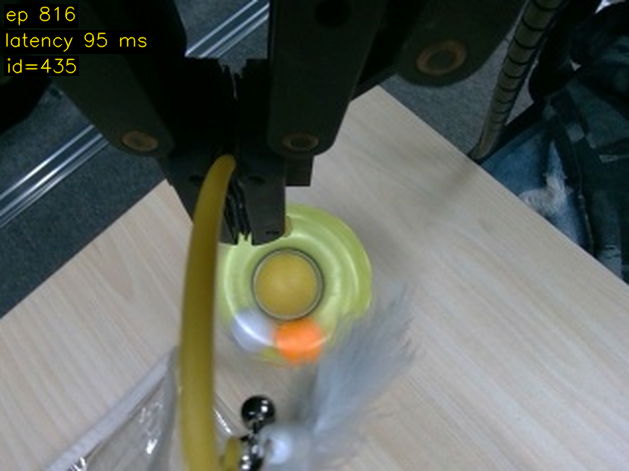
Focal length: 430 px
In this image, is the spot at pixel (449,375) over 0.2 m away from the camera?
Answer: Yes.
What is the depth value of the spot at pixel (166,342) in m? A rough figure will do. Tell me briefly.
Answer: About 0.30 m.
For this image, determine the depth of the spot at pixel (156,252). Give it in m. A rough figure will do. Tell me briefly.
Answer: Close to 0.32 m.
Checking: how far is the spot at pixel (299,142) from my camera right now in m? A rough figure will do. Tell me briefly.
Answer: Close to 0.08 m.
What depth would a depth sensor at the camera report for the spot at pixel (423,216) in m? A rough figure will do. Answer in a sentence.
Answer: It's about 0.32 m away.
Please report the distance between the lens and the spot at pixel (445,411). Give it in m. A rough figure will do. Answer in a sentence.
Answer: Its depth is about 0.28 m.
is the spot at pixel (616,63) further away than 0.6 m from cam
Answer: No.
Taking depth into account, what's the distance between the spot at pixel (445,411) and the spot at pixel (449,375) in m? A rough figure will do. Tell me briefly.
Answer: Just about 0.02 m.
